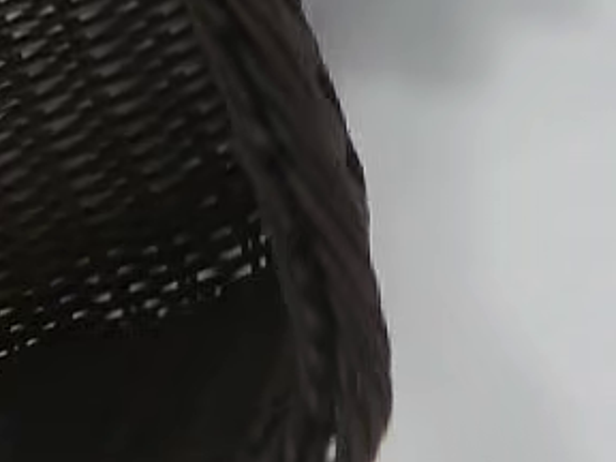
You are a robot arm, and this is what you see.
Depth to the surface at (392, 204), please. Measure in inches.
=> It's 12.5 in away.
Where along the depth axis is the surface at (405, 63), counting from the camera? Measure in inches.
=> Maybe 12.5 in.
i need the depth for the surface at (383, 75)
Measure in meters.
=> Somewhere near 0.319 m.
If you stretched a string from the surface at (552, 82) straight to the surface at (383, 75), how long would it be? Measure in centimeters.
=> Roughly 4.8 cm in a straight line.
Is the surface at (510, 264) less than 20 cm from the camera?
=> Nope
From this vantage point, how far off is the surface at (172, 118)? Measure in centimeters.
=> Roughly 32.0 cm.
